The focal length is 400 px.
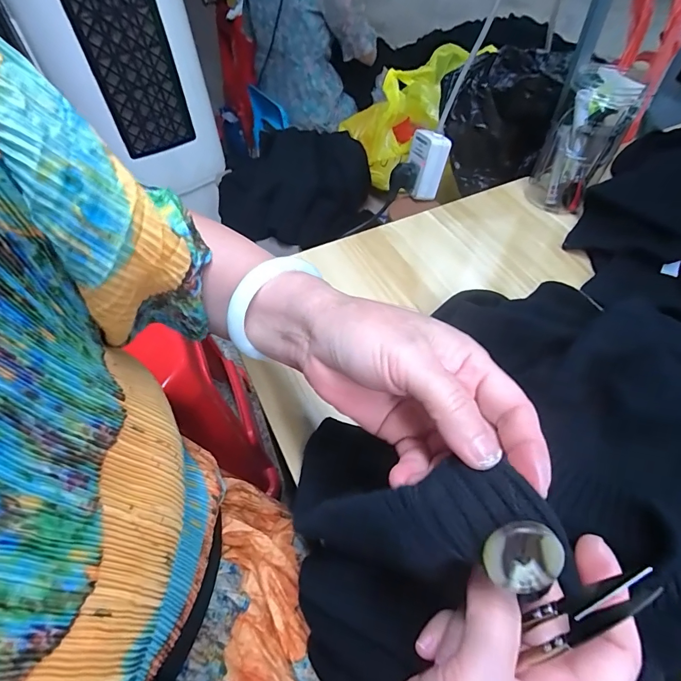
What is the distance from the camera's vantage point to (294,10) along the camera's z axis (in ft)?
3.965

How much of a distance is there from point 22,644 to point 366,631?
0.173 metres

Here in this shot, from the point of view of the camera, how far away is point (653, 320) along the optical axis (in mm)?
346

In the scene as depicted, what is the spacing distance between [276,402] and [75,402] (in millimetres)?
218

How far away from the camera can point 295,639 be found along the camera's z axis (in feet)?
1.232

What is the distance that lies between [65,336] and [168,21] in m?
1.094

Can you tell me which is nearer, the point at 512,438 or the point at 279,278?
the point at 512,438

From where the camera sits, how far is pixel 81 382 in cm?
17.9

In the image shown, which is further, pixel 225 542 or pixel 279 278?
pixel 225 542

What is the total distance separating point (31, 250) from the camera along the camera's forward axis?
6.36 inches

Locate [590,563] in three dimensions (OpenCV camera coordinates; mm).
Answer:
(105, 94, 170)

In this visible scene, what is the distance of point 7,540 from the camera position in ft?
0.481

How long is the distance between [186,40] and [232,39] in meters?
0.952

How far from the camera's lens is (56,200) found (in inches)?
5.96

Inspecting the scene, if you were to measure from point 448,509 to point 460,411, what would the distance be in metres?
0.037

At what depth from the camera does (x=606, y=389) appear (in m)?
0.323

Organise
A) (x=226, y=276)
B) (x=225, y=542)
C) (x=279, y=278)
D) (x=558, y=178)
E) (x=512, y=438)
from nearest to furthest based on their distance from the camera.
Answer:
1. (x=512, y=438)
2. (x=279, y=278)
3. (x=226, y=276)
4. (x=225, y=542)
5. (x=558, y=178)

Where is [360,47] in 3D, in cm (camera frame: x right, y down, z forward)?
(6.3, -92.8, 128.1)

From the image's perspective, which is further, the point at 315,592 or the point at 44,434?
the point at 315,592

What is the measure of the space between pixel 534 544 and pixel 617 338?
24.8cm

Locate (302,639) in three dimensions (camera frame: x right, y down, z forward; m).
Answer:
(-0.035, 0.276, 0.373)

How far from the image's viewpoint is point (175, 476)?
22.2cm

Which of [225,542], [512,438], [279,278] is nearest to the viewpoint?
[512,438]
